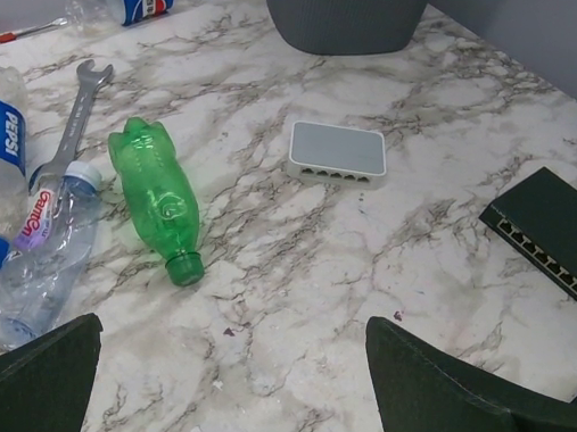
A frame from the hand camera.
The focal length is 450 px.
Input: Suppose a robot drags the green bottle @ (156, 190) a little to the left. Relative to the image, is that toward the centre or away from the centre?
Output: Away from the centre
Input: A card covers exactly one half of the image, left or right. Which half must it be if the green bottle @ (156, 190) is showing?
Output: Right
